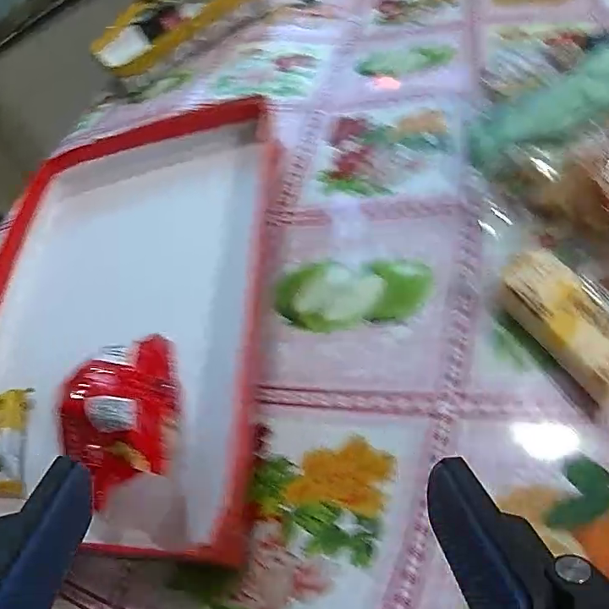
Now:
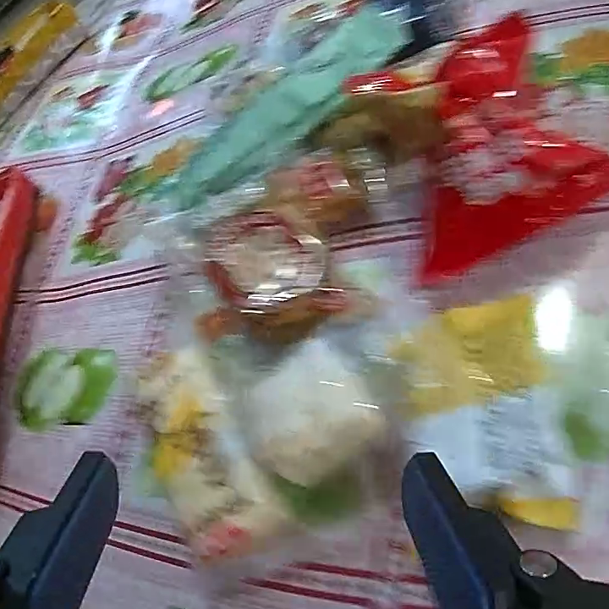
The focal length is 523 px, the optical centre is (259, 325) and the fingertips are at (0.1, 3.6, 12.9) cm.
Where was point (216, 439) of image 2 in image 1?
[601, 308]
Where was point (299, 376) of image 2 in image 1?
out of view
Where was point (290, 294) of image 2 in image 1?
out of view
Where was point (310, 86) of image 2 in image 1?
[593, 88]
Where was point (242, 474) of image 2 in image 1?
out of view
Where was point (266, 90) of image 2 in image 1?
[549, 84]
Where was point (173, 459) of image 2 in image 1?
[571, 322]
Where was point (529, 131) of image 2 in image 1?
out of view
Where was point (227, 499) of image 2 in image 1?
out of view
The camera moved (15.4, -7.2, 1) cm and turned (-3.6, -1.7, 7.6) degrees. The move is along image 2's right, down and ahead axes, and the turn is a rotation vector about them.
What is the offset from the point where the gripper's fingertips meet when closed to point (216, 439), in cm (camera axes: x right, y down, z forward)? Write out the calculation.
Same point in image 1: (601, 308)
Lens distortion: too large to triangulate
Depth ≈ 16.2 cm
Right of the camera = (x − centre x) × depth / focal length = (216 − 259) × 16.2 / 523 = -1.3 cm
Down from the camera = (y − centre y) × depth / focal length = (439 − 325) × 16.2 / 523 = 3.5 cm
From the fingertips = (right, down, depth) − fingertips = (-1.3, 3.5, 16.2) − (0.1, 3.6, 12.9) = (-1.4, -0.1, 3.3) cm
Is that point where the fingertips would close? no
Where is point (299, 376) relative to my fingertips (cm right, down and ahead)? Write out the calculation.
Same point in image 1: out of view, so can't triangulate
Depth ≈ 14.8 cm
Right of the camera = (x − centre x) × depth / focal length = (299 − 259) × 14.8 / 523 = 1.1 cm
Down from the camera = (y − centre y) × depth / focal length = (376 − 325) × 14.8 / 523 = 1.4 cm
From the fingertips = (right, down, depth) − fingertips = (1.1, 1.4, 14.8) − (0.1, 3.6, 12.9) = (1.0, -2.2, 1.9) cm
Is that point where the fingertips would close? no
